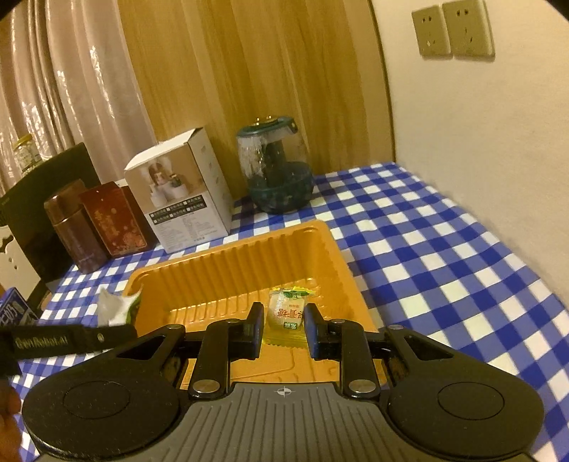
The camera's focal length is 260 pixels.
What's the z-distance of the spot at 93,337 from the camera? 12 centimetres.
How far is the spot at 251,280 located from the spot at 461,279? 26 centimetres.
Is the distance from the camera to the spot at 120,274 smaller than the distance from the camera to the spot at 480,421? No.
Which of these is closer to the viewer: the spot at 251,280 or the spot at 133,116? The spot at 251,280.
Does the spot at 461,279 appear deeper in the image than the spot at 356,377? Yes.
Estimate the distance that separates the spot at 93,337 and the spot at 356,377. 14 centimetres.
I'm wondering how far the spot at 133,116 is from the spot at 480,421. 156 centimetres.
